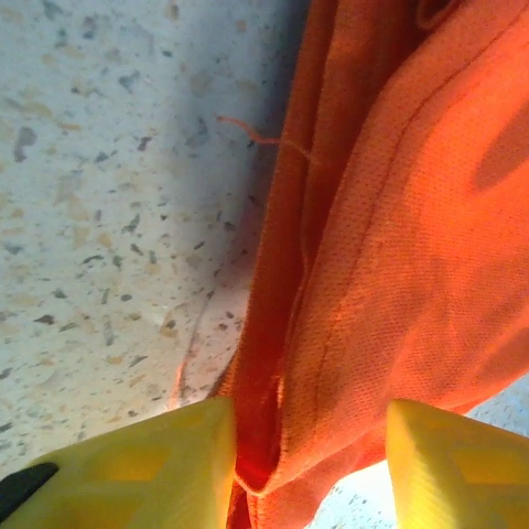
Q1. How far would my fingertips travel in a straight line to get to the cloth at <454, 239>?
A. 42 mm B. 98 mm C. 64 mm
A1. C

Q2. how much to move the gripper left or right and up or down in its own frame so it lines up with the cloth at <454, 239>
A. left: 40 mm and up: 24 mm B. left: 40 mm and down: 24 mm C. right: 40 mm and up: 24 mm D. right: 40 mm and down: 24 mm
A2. C

